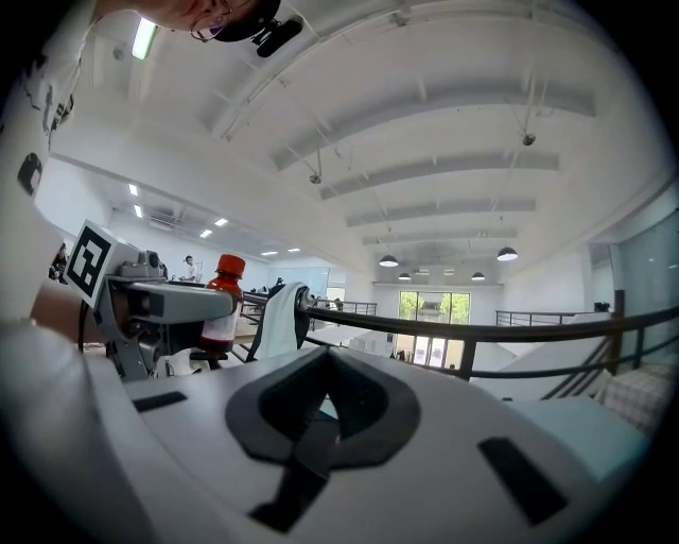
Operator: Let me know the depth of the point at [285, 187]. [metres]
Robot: 3.29 meters
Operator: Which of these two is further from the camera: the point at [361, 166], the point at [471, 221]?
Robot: the point at [471, 221]
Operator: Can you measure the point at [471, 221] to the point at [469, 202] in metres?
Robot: 0.67 meters
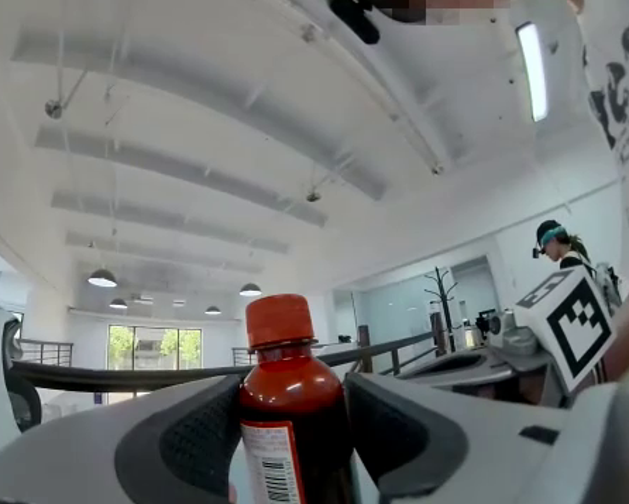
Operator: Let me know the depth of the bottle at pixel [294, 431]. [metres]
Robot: 0.08 meters
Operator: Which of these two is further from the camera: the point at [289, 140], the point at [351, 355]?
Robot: the point at [289, 140]
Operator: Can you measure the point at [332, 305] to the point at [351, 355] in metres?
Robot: 3.87 meters
